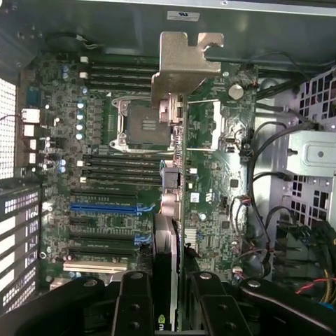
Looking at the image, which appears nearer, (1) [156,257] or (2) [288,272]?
(1) [156,257]

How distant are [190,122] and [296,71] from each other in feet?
0.53

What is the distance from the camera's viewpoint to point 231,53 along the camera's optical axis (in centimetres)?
34.9

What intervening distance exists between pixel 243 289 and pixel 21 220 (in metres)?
0.30

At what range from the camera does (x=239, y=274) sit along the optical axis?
15.13 inches

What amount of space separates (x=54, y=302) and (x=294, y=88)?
1.341ft

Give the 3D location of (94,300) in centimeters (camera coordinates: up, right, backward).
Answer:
(-4.5, -2.5, -9.3)

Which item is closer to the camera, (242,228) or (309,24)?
(309,24)

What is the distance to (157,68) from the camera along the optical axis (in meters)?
0.37

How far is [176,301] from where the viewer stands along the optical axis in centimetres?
12.3

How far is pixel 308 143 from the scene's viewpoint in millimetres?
303

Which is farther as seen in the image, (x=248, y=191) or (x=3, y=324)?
(x=248, y=191)

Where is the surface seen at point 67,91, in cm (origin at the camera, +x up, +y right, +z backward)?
(10.3, -13.6, -36.4)

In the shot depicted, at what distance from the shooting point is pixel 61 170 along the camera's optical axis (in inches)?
14.20

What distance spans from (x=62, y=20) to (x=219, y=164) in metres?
0.25

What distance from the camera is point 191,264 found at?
0.419 feet

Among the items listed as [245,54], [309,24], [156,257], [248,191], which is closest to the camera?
[156,257]

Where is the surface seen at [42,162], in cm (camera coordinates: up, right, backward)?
(0.8, -17.0, -36.5)

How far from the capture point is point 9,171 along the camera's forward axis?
0.32m

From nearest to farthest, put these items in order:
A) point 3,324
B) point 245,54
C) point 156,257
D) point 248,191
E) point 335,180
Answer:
point 3,324
point 156,257
point 335,180
point 245,54
point 248,191

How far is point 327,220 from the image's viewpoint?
31.4cm

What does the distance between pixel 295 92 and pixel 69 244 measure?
1.256ft

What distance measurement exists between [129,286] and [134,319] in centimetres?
2.1
